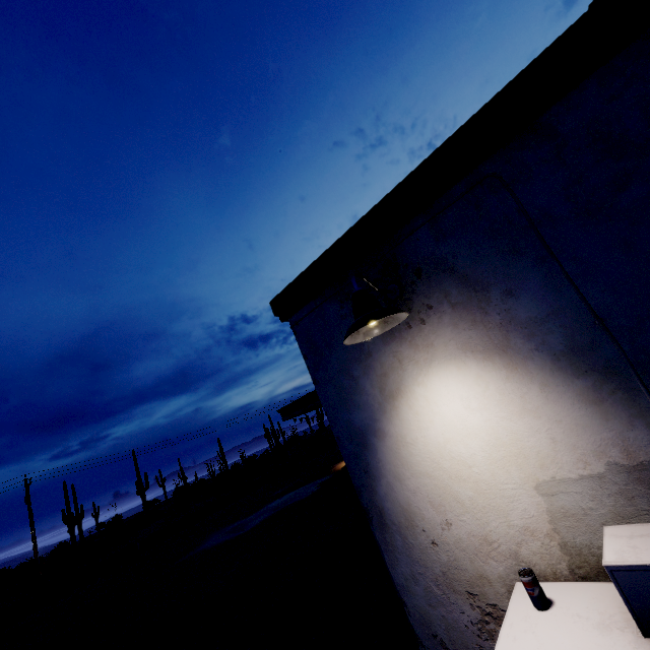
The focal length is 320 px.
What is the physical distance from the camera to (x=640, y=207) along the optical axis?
65.4 inches

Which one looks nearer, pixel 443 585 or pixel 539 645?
pixel 539 645

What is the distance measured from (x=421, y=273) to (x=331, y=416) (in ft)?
5.15

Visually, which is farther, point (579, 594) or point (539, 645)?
point (579, 594)

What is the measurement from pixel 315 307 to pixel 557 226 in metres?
1.94

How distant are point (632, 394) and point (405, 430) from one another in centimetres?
139

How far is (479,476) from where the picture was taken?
224 cm

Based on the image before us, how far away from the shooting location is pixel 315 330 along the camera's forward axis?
3.17 metres

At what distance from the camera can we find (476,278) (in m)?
2.19

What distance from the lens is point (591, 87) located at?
1.76 metres

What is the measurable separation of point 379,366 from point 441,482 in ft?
3.20

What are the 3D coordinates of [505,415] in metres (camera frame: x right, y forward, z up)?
(1.17, 2.12, -0.59)

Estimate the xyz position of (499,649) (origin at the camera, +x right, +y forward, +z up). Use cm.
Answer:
(90, 168, -168)

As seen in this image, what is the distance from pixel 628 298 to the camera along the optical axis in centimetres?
171

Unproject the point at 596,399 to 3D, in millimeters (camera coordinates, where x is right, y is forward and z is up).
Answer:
(1514, 1812, -416)

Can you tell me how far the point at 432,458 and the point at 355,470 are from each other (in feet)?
2.55

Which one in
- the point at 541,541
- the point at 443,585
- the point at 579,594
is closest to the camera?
the point at 579,594

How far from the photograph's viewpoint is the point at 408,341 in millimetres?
2535

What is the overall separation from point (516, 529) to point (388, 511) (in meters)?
0.98

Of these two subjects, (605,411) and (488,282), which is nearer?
(605,411)

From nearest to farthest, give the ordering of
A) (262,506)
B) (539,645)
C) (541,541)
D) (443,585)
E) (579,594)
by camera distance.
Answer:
(539,645), (579,594), (541,541), (443,585), (262,506)

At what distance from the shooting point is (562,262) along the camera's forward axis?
1881 millimetres

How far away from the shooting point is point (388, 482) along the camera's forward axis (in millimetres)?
2721
